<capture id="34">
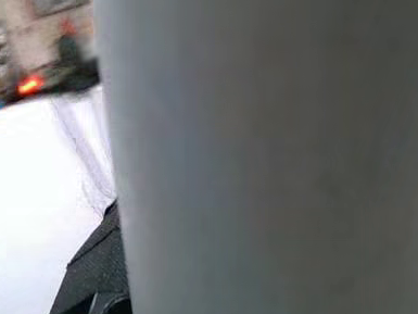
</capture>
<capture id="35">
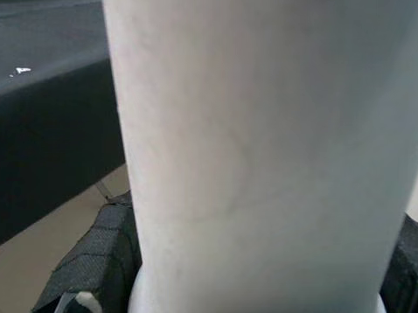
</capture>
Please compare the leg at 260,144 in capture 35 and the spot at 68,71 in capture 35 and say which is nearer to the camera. the leg at 260,144 in capture 35
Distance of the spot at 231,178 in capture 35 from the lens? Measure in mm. approximately 51 mm
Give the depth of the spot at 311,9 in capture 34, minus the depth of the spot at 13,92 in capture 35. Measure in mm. -168 mm
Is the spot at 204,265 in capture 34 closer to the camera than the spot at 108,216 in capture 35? yes
